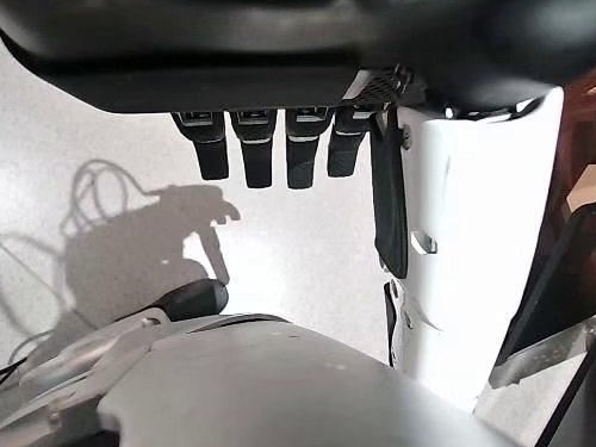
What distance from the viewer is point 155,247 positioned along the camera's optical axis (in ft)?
2.019

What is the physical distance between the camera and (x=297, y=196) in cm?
64.2

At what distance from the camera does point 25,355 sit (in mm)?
591

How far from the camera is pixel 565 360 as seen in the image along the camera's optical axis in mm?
759

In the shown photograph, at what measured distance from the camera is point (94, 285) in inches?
23.78

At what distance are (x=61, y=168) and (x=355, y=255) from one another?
1.662 feet

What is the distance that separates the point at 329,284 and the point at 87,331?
40.1cm

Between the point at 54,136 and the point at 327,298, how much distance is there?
0.523 meters

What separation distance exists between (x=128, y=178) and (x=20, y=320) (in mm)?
282

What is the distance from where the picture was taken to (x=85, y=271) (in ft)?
1.976

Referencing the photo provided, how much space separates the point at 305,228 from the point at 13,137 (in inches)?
19.65

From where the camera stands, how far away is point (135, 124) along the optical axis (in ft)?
2.007

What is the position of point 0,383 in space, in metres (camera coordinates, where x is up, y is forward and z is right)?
(-0.256, 0.591, -0.477)

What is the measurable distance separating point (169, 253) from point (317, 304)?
26.0 centimetres

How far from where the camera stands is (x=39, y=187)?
0.594 meters

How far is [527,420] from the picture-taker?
0.747 meters

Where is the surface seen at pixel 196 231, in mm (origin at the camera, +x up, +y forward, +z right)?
(-14, 623, -170)

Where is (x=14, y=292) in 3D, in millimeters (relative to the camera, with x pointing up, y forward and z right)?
(-111, 589, -454)
